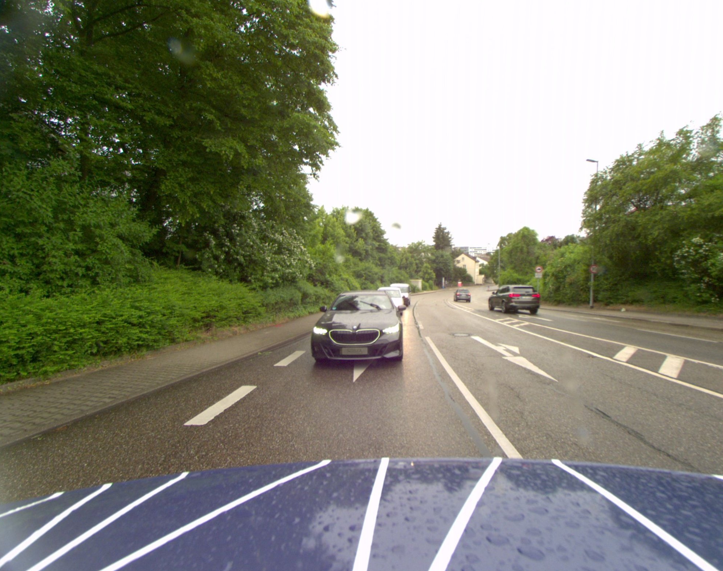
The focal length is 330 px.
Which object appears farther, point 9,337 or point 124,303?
point 124,303

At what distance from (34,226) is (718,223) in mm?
25820

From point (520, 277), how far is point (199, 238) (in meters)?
40.8

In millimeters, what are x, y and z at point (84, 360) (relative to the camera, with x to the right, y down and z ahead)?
(-5019, 1381, 6470)

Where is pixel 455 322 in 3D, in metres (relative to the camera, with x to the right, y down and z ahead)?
(4.44, 1.72, 15.08)

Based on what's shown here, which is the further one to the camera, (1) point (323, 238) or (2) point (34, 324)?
(1) point (323, 238)

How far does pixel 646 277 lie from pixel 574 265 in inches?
265

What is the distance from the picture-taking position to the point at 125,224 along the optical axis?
298 inches

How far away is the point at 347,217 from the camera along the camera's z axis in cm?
5056

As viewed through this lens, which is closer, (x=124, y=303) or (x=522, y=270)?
(x=124, y=303)

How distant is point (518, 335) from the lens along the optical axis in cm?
1088

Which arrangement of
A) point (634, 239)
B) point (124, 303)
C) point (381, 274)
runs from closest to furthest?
point (124, 303) → point (634, 239) → point (381, 274)

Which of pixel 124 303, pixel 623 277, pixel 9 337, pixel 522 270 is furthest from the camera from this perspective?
pixel 522 270

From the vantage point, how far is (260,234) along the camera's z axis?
15382 mm

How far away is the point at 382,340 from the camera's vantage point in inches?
248

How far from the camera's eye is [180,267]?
43.8 ft

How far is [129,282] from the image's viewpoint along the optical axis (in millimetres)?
9214

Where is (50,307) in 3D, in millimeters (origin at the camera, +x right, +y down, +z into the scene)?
(-5448, 393, 6313)

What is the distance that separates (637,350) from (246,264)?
503 inches

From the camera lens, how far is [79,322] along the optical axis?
6125 millimetres

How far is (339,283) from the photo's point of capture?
85.3 ft

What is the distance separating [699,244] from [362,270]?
1076 inches

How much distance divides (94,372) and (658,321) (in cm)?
2016
